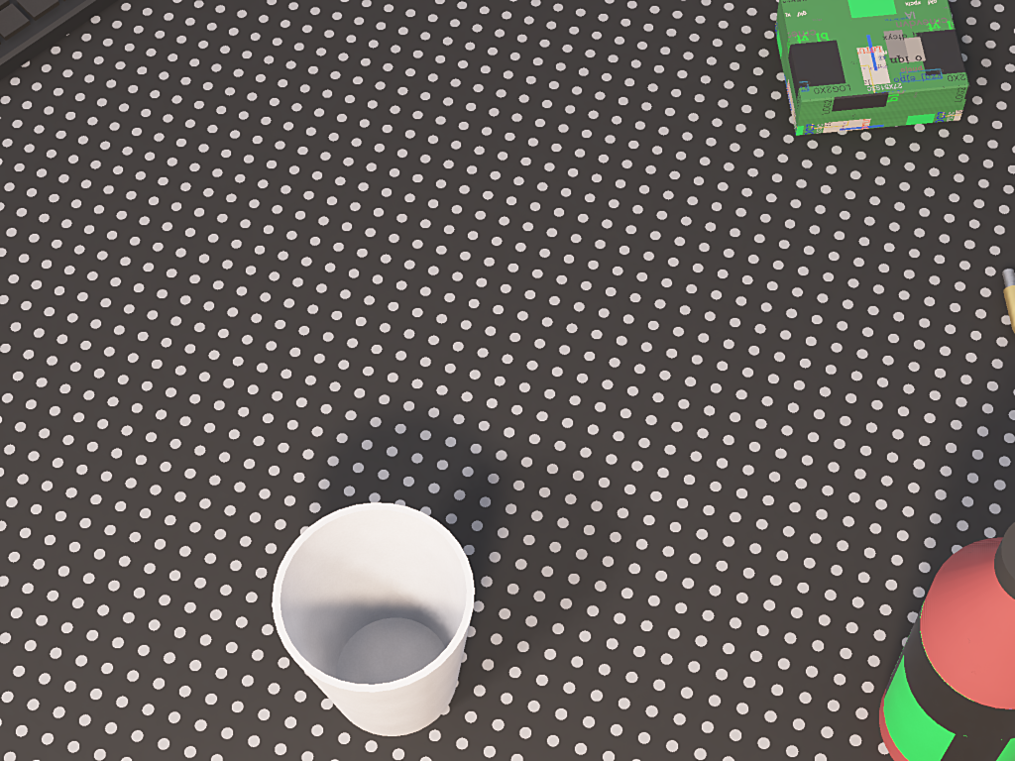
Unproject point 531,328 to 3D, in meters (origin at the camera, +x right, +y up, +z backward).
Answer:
(0.012, 0.025, -0.911)

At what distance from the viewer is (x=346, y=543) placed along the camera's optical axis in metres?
0.780

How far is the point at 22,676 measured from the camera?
0.836 m

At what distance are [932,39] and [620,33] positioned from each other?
0.162 metres

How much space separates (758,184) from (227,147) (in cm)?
27.3

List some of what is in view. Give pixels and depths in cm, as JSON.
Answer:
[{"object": "box", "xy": [869, 63], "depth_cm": 94.2}]

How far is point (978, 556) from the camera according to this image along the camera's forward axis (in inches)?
26.93

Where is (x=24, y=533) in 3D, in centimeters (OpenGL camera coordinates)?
(-22.4, -7.1, -86.9)

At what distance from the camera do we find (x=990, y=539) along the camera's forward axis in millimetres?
705

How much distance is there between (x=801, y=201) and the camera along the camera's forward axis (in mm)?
940

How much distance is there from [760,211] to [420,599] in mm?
272

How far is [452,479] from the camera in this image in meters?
0.875

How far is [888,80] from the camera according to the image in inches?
36.89

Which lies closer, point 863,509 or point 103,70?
point 863,509

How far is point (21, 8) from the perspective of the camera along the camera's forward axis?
998mm

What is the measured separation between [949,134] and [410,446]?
1.052ft

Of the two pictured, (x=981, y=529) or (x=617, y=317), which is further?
(x=617, y=317)

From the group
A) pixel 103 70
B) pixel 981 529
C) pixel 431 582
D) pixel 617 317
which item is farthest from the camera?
pixel 103 70
